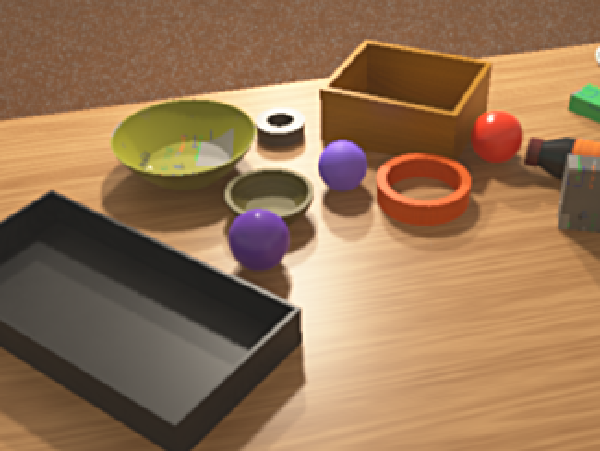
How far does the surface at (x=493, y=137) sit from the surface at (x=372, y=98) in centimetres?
13.3

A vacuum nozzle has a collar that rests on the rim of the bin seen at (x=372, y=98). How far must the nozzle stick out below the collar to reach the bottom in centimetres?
5.9

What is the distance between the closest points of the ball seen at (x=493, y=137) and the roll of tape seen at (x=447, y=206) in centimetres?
3.6

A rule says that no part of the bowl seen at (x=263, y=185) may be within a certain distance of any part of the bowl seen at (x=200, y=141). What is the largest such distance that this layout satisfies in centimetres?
1.3

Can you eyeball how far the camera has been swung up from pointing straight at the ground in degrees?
53

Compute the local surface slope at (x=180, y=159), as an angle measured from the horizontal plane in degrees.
0

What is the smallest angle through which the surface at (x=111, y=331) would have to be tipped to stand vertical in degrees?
90

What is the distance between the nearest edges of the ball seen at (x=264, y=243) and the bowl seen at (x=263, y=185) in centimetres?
0.8

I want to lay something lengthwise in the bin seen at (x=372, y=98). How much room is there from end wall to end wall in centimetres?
14.2

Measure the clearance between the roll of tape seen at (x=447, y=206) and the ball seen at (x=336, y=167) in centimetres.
1.2

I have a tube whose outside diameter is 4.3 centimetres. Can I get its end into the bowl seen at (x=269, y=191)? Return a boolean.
true

